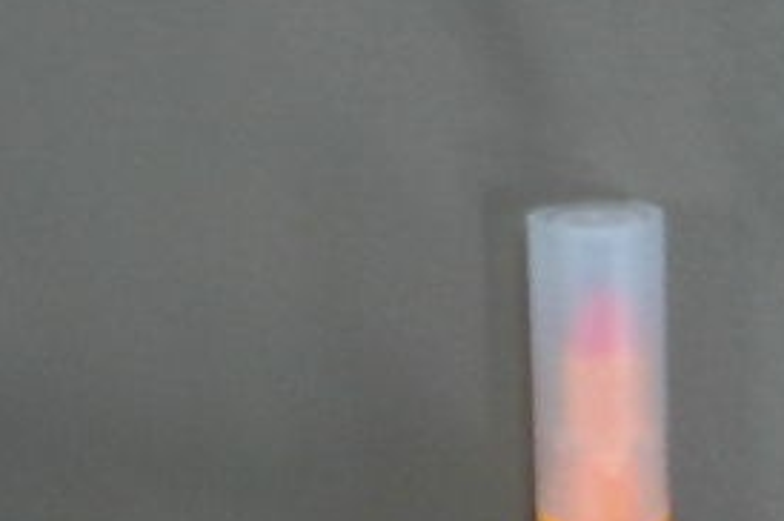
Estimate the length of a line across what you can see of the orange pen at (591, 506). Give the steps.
Real span ≈ 1.5 cm
Edges: (540, 508), (668, 505)
Span in the image = √((668 - 540)² + (508 - 505)²) = 128 px
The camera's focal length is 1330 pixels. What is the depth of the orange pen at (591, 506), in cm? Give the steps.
Depth = focal length × real span / span in the image = 1330 × 1.5 / 128 = 15.6 cm
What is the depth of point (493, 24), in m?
0.15
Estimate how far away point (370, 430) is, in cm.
16.1
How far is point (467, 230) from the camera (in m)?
0.16
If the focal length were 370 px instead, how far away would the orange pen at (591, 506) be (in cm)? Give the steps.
Depth = focal length × real span / span in the image = 370 × 1.5 / 128 = 4.3 cm
